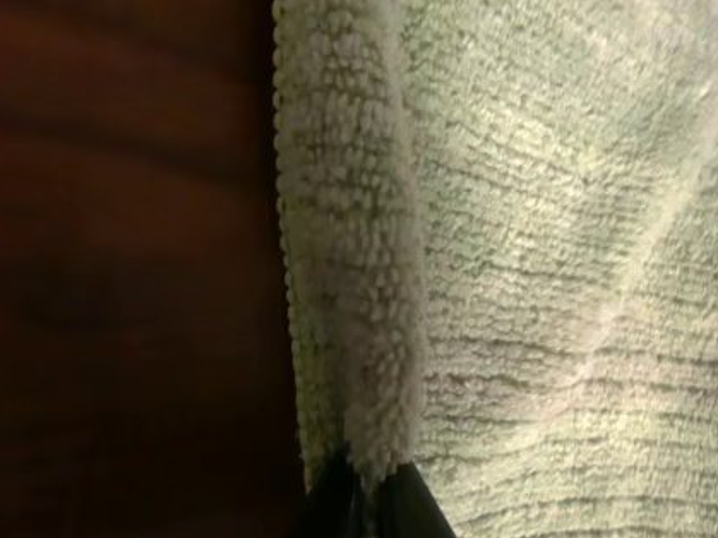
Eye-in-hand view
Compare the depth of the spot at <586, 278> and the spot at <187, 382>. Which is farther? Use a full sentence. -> Between the spot at <586, 278> and the spot at <187, 382>, the greater distance from the camera belongs to the spot at <586, 278>.
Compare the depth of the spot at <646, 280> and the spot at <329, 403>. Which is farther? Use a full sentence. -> Between the spot at <646, 280> and the spot at <329, 403>, the greater distance from the camera belongs to the spot at <646, 280>.
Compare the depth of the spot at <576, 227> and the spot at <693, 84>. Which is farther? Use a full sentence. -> Between the spot at <576, 227> and the spot at <693, 84>, the greater distance from the camera belongs to the spot at <693, 84>.
